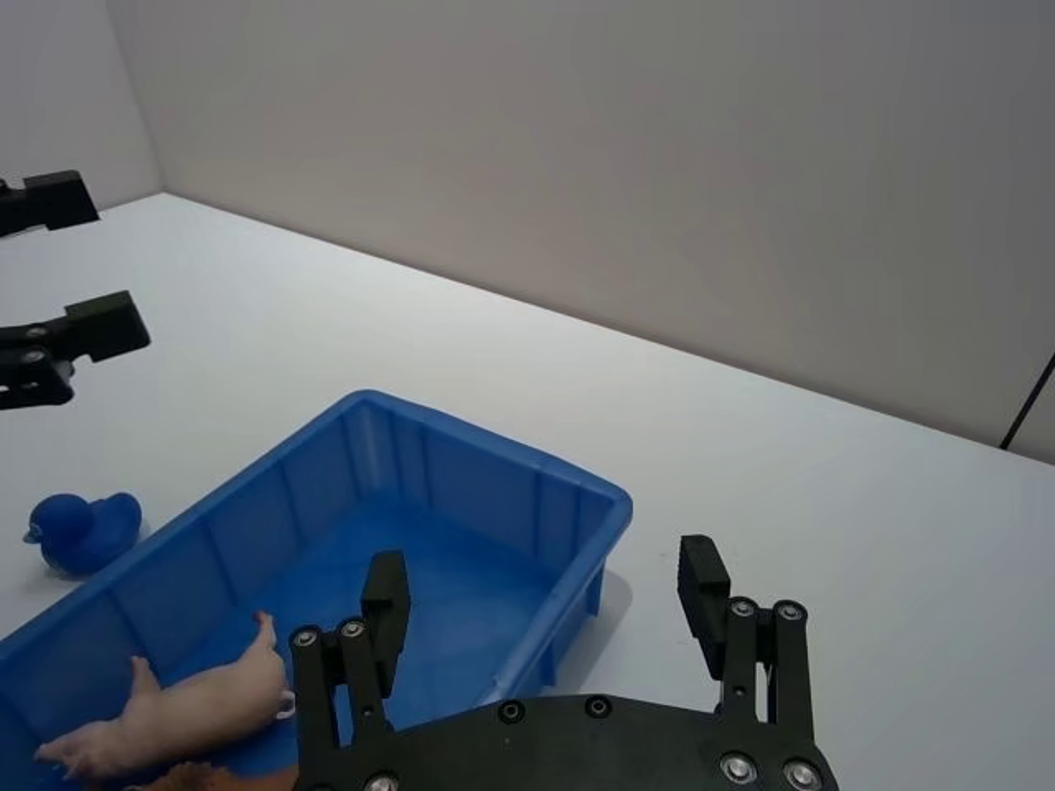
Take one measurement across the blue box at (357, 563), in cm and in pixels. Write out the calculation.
Actual span: about 24.9 cm
Opposite edges: (34, 619), (630, 516)
Apparent span = sqrt((630 - 34)^2 + (619 - 516)^2) = 605 px
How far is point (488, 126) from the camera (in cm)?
56.1
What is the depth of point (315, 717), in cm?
12.8
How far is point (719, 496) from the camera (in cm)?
41.5
